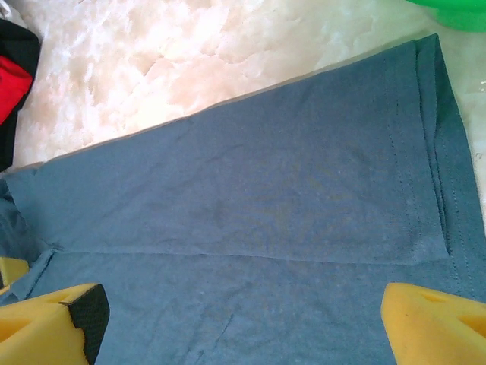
If the green basket at (465,15) stays put, does the fabric at (245,230) need a nudge closer to the camera or farther from the camera to meet it? Answer in JSON. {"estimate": "closer"}
In comparison with the fabric at (245,230), is the green basket at (465,15) positioned left or right in the photo? Answer in JSON. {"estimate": "right"}
Toward the fabric at (245,230) in the image: is the green basket at (465,15) moved up or down? Answer in JSON. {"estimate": "down"}
